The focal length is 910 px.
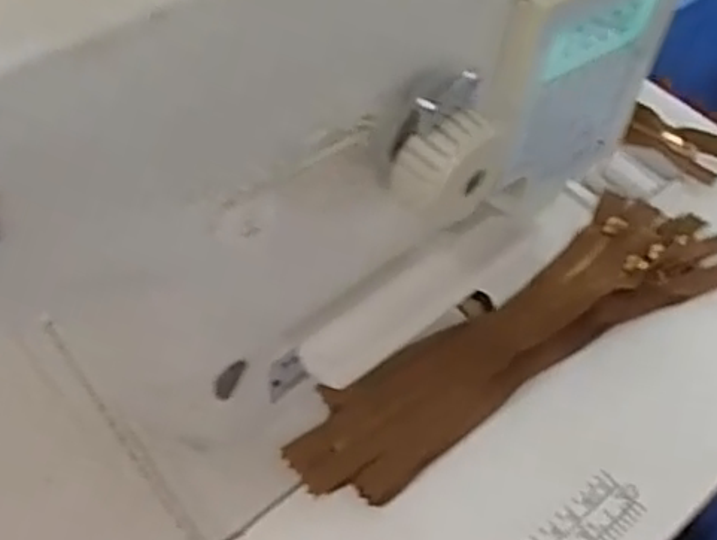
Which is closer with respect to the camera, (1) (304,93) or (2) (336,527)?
(1) (304,93)

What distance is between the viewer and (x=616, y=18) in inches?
13.07

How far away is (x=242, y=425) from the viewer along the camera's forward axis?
1.242 feet

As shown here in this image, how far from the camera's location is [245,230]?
28.1 cm

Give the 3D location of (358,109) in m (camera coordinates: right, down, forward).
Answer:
(0.000, -0.049, 0.279)

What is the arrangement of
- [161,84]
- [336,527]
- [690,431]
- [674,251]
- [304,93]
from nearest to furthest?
1. [161,84]
2. [304,93]
3. [336,527]
4. [690,431]
5. [674,251]

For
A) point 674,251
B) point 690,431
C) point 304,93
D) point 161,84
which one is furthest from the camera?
point 674,251

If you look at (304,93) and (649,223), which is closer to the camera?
(304,93)

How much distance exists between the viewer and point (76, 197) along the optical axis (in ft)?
0.783

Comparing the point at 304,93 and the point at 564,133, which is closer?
the point at 304,93

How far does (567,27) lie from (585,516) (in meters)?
0.191

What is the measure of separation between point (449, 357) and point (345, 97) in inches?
6.53

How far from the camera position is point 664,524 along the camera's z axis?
0.372 m

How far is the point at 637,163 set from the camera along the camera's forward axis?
1.599 ft

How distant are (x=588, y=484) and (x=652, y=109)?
227mm

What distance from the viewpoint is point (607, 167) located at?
0.489 metres

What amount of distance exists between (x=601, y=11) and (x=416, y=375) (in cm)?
16.8

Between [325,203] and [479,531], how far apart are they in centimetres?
15.2

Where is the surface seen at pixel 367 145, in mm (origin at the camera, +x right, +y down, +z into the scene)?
(3, -40, 293)

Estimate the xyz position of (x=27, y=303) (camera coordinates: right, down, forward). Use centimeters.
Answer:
(-14.0, 1.4, 38.2)

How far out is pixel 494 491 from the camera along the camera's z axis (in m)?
0.374

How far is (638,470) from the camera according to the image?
383 mm

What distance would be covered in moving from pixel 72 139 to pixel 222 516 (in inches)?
7.33
